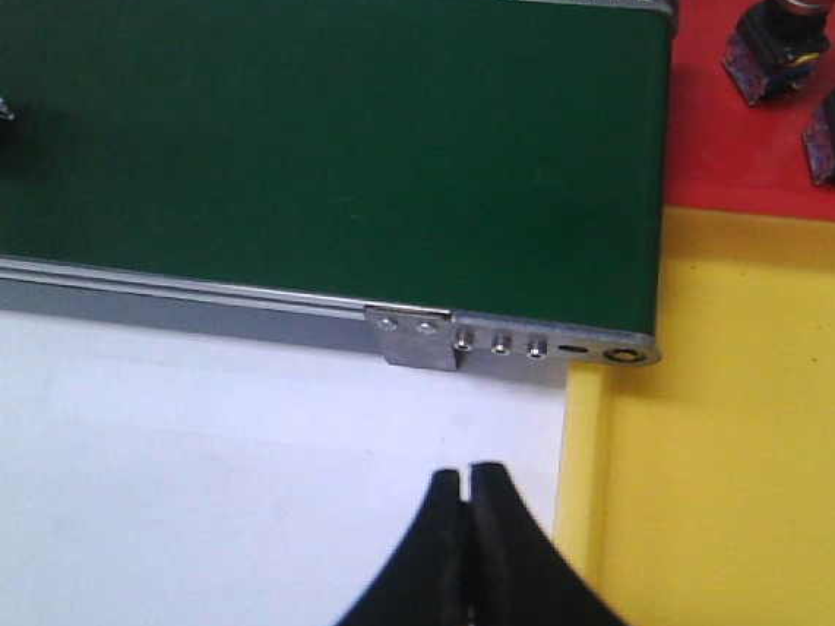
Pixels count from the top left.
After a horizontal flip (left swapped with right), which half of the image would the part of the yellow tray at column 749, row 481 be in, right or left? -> Left.
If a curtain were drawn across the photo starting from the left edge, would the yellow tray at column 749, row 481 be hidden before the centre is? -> No.
